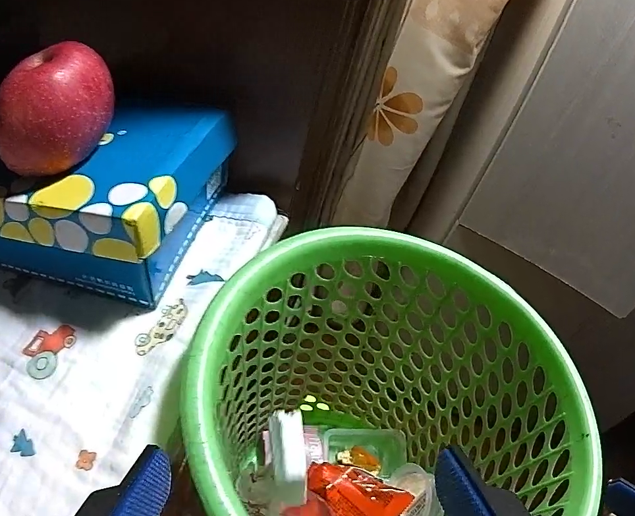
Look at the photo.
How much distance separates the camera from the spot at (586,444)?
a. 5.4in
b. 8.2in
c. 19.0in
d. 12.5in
b. 8.2in
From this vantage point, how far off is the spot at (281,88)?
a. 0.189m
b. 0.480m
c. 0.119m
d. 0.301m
d. 0.301m
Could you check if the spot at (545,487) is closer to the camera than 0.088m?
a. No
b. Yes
a. No
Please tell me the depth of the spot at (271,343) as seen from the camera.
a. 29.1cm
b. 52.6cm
a. 29.1cm
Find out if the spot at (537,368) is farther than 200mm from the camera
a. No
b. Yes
b. Yes
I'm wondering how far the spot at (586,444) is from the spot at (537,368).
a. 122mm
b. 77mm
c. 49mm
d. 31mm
b. 77mm
